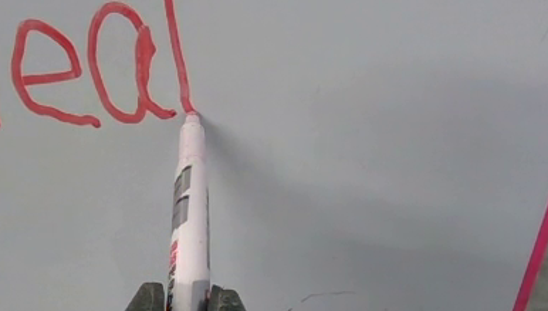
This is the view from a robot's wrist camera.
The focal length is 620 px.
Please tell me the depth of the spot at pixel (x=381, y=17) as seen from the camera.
0.200 m
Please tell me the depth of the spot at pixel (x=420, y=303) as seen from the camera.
0.278 m
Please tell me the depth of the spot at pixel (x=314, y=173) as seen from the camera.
0.226 m
